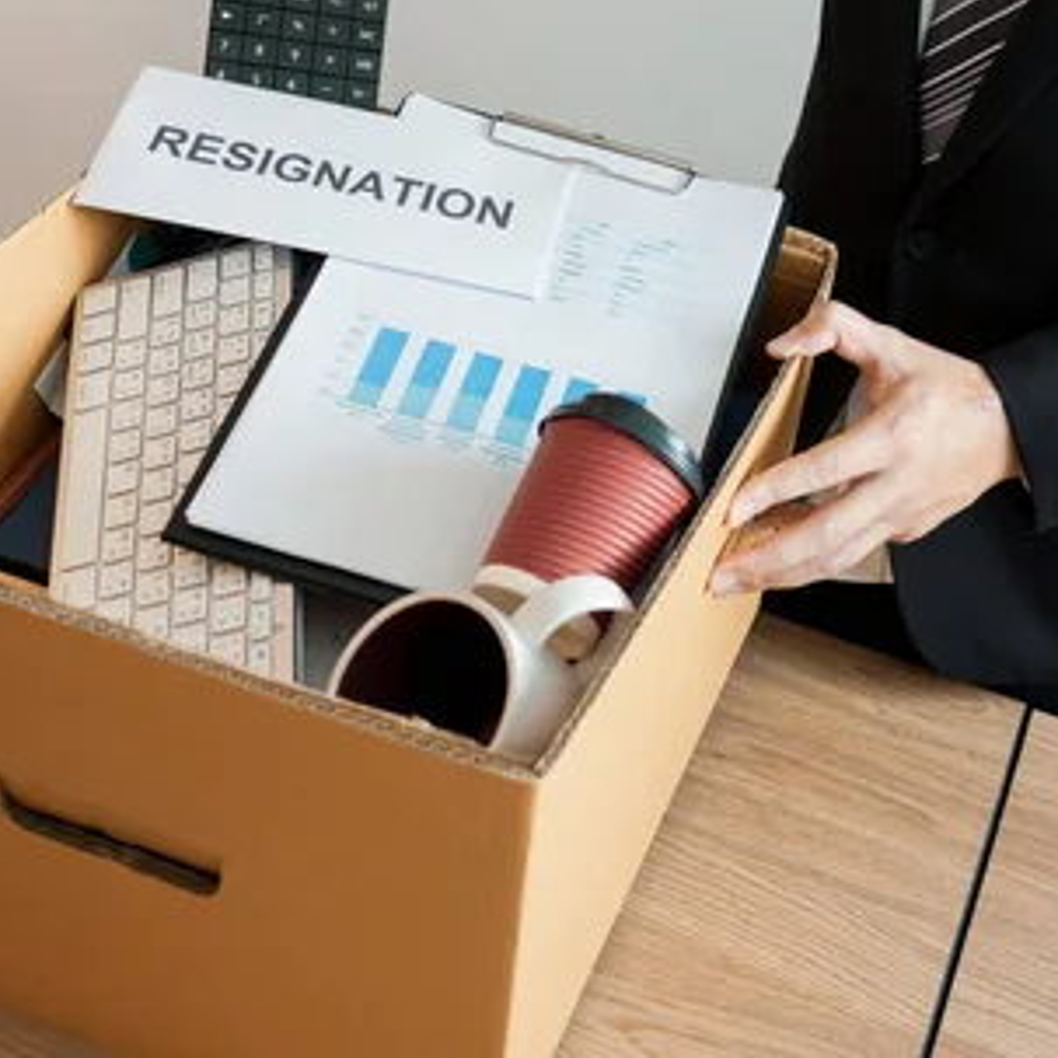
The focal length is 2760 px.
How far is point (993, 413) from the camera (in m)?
1.362
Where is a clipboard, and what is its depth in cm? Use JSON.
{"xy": [312, 284], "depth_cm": 138.1}
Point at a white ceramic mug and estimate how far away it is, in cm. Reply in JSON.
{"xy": [480, 661], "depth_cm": 119.2}
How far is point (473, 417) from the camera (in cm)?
133.1
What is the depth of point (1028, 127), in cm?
147.9
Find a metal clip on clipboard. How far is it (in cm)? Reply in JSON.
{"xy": [591, 151], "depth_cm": 144.2}
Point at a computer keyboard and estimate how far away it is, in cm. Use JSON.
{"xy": [158, 445], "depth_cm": 132.6}
